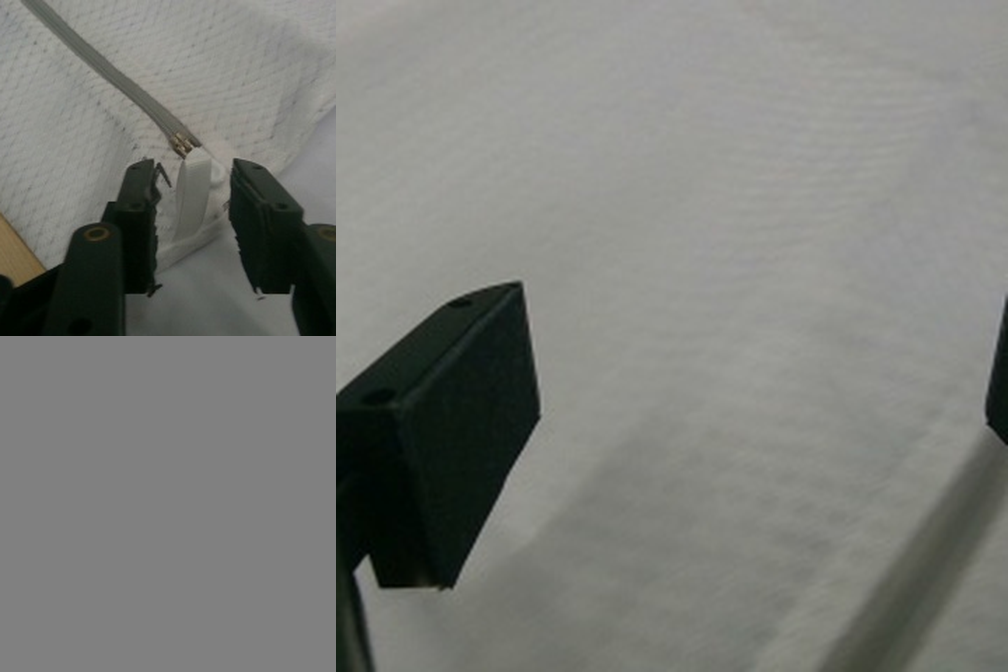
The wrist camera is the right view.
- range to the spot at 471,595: 134 millimetres
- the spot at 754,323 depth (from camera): 168 millimetres
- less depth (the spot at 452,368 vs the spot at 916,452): The spot at 452,368
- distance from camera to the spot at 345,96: 224 millimetres
